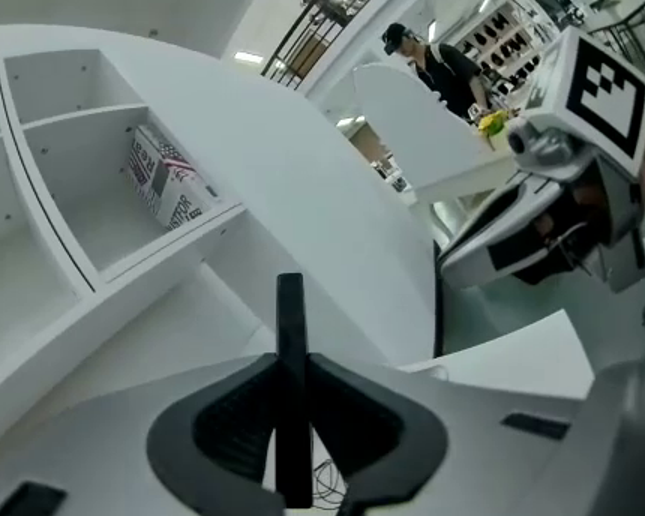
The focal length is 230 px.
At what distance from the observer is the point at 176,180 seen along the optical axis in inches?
14.33

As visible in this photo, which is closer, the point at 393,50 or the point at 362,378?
the point at 362,378

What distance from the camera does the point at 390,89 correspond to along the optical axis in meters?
1.118

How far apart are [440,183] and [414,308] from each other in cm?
90.4

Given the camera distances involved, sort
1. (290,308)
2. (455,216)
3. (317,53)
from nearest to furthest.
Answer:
(290,308)
(455,216)
(317,53)

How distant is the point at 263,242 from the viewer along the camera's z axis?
17.39 inches

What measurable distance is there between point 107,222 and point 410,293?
1381 mm

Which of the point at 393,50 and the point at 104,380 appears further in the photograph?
the point at 393,50

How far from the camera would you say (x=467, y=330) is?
4.318ft

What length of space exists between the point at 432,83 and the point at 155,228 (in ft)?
6.928

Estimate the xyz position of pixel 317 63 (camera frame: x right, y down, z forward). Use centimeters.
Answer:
(0.6, -333.4, 312.4)

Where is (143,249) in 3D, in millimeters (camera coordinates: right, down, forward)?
(-232, -8, 241)

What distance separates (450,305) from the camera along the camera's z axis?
5.171ft

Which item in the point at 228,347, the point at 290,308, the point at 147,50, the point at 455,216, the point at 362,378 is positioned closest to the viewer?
the point at 362,378

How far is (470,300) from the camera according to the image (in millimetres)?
1477

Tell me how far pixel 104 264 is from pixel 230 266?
0.295 m

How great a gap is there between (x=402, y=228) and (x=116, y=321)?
176.8 cm

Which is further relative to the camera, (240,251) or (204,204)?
(240,251)

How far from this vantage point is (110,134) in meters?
0.304

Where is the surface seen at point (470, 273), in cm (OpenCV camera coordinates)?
(10.6, 1.2, 15.1)

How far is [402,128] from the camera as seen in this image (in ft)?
4.290

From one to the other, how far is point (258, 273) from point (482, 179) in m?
1.415

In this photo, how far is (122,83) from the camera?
31.6cm
